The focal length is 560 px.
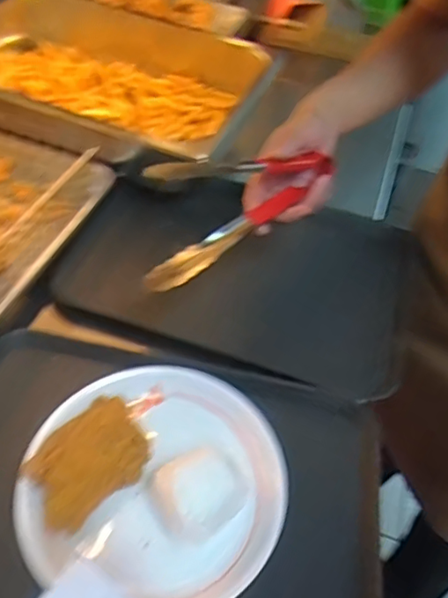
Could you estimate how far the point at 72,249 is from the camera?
0.656 metres

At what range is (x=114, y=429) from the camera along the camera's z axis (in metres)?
0.492

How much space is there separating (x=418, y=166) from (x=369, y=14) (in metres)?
0.700

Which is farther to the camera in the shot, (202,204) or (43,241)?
(202,204)

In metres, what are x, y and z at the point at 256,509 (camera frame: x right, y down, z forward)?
(0.028, 0.180, 0.498)

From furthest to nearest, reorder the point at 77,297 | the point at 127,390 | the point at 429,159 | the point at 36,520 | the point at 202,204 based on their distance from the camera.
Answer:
the point at 429,159
the point at 202,204
the point at 77,297
the point at 127,390
the point at 36,520

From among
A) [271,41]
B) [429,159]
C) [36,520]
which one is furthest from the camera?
[429,159]

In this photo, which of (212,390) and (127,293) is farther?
(127,293)

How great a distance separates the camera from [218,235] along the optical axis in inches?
21.46

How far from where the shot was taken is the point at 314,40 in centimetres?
113.3

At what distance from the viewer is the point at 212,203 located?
79.6 centimetres

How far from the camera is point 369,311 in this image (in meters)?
0.774

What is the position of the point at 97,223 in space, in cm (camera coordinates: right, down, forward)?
(-15.7, -9.4, 69.2)

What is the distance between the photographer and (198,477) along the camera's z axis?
1.568ft

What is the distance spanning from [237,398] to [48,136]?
16.35 inches

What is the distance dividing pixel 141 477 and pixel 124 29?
0.709 metres

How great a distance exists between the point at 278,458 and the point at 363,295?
12.78 inches

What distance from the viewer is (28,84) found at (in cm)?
78.6

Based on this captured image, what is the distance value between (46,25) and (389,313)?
0.731m

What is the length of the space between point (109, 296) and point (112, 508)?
0.259 m

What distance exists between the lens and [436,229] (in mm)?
669

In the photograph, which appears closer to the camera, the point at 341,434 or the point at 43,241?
the point at 341,434

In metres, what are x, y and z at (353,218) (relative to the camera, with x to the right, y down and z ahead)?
(0.179, -0.111, 0.774)
